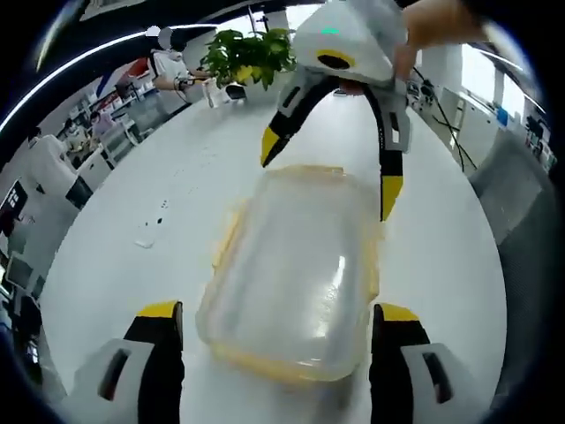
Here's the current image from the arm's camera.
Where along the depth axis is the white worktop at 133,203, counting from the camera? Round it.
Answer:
0.34 m.
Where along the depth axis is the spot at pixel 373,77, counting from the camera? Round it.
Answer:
0.10 m.
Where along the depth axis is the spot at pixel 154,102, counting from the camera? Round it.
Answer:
1.73 m.
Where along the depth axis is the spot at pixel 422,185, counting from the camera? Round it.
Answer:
0.24 m.
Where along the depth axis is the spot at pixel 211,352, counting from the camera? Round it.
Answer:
0.15 m.
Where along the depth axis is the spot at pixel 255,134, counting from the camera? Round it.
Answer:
0.42 m.
